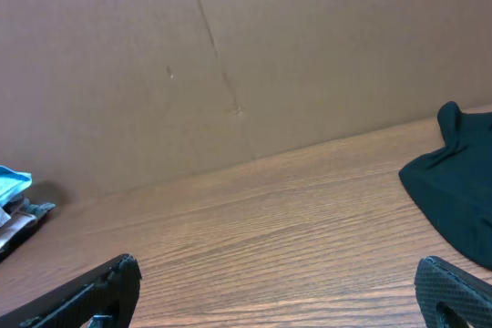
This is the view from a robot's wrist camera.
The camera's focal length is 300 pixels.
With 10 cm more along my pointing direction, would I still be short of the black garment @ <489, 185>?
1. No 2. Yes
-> 2
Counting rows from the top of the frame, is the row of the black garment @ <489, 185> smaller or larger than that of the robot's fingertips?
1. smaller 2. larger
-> 1
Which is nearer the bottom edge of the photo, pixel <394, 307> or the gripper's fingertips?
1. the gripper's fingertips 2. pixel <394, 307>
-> 2
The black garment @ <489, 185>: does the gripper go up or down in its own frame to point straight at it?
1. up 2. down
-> 2
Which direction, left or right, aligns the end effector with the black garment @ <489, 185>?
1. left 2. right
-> 2
